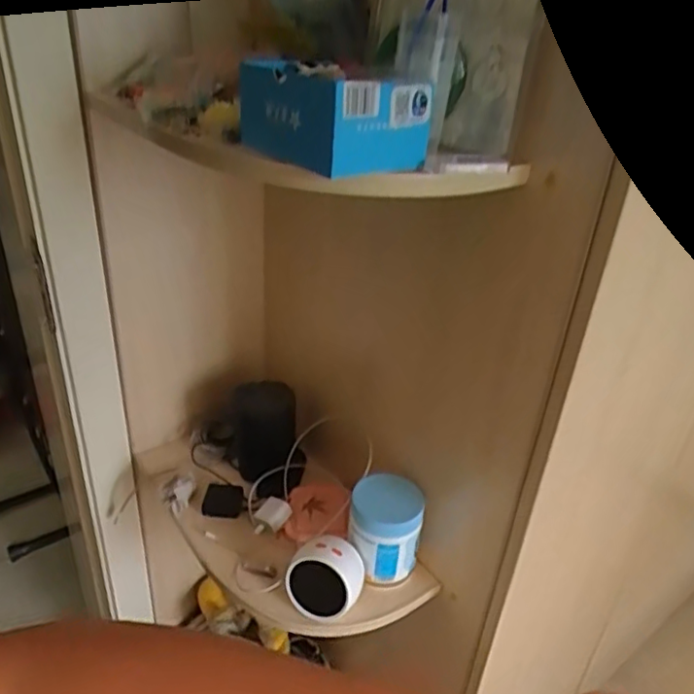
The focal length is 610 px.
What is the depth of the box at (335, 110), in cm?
51.1
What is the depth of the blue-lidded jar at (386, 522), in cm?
81.0
